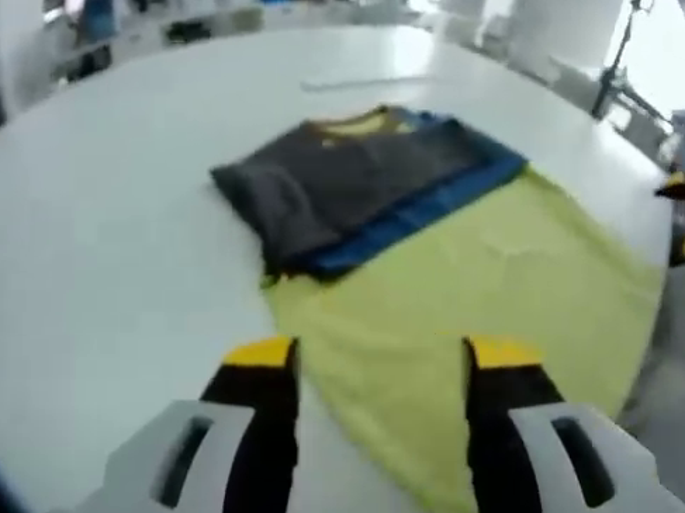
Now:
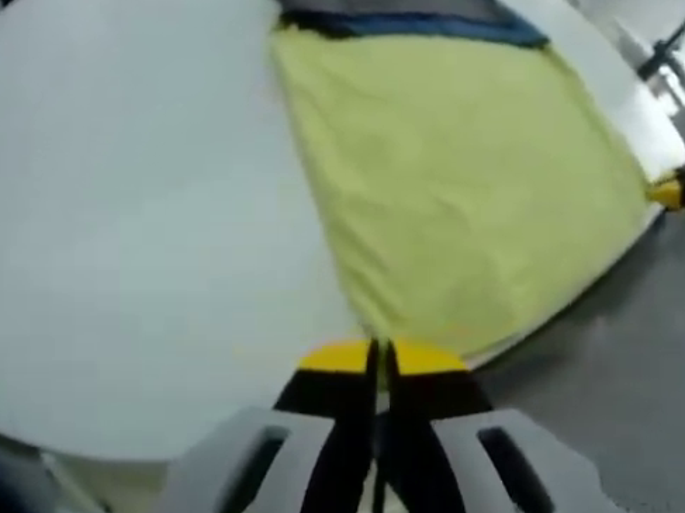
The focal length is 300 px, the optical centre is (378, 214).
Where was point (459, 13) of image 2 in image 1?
[437, 174]
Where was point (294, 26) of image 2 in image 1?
[284, 277]
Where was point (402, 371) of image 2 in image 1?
on the gripper
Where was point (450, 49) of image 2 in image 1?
[448, 240]
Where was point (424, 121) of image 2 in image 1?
[454, 363]
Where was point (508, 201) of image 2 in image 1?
hidden
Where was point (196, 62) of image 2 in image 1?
[198, 345]
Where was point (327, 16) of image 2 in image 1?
[315, 253]
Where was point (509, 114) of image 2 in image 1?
[523, 298]
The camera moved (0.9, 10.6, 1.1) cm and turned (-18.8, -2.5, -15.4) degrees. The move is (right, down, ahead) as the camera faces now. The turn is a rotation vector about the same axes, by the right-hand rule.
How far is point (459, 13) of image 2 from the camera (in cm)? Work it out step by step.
Same point in image 1: (437, 174)
Lens distortion: too large to triangulate
Estimated depth ≈ 27.5 cm
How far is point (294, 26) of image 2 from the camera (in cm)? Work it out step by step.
Same point in image 1: (284, 277)
Lens distortion: too large to triangulate
Estimated depth ≈ 19.5 cm
